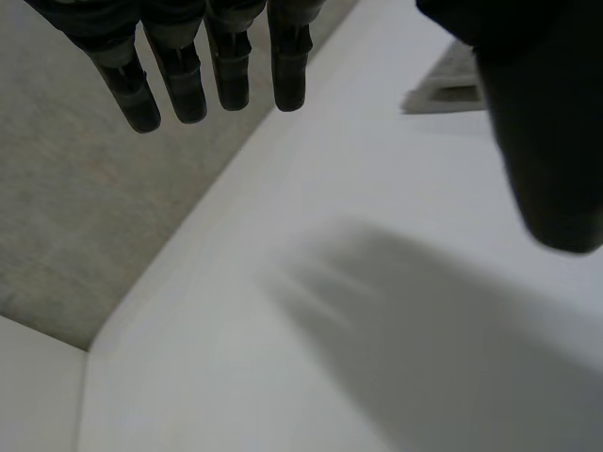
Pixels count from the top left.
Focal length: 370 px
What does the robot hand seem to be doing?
Hovering over a table
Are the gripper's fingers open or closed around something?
Open, holding nothing
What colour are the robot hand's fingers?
Black
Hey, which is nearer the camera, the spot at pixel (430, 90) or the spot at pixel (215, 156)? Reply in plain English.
The spot at pixel (430, 90), by the look of it.
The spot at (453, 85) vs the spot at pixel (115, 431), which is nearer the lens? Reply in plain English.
The spot at (453, 85) is closer to the camera.
